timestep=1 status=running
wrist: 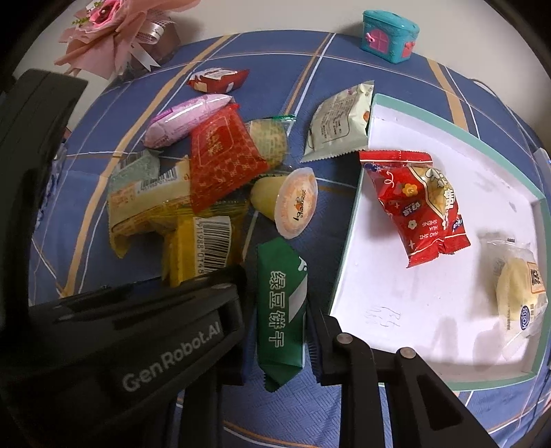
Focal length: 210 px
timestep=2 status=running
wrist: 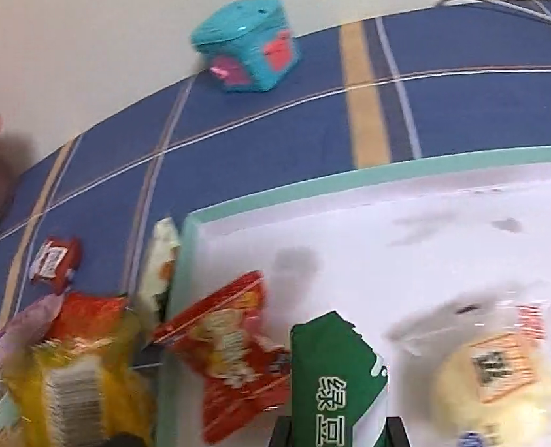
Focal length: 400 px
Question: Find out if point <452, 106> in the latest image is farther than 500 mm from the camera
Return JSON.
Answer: {"result": false}

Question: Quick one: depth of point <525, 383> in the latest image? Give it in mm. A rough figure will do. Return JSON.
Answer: {"result_mm": 127}

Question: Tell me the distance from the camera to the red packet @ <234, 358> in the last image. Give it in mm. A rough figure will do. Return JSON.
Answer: {"result_mm": 200}

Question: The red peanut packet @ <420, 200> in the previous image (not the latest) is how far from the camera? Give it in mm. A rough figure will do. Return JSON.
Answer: {"result_mm": 111}

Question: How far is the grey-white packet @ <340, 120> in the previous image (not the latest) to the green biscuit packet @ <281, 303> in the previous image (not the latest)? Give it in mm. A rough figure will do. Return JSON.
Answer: {"result_mm": 134}

